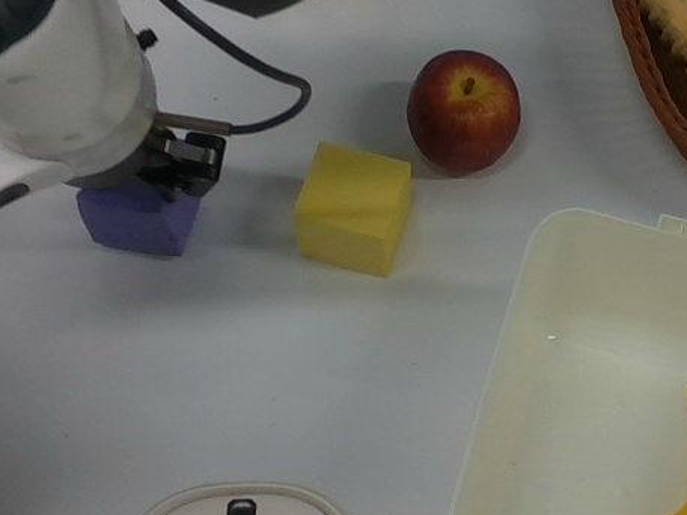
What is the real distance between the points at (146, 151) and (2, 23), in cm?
21.1
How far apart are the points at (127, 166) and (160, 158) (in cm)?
4.1
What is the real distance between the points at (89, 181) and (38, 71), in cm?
18.3
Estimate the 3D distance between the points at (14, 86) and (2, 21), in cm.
3.2
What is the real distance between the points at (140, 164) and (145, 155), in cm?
0.6
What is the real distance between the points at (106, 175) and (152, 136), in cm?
3.5
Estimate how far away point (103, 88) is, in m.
0.605
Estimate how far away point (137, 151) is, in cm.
72.6
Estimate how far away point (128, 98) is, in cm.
64.9
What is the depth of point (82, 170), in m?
0.685
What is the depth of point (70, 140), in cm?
63.8
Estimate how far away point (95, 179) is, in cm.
72.9
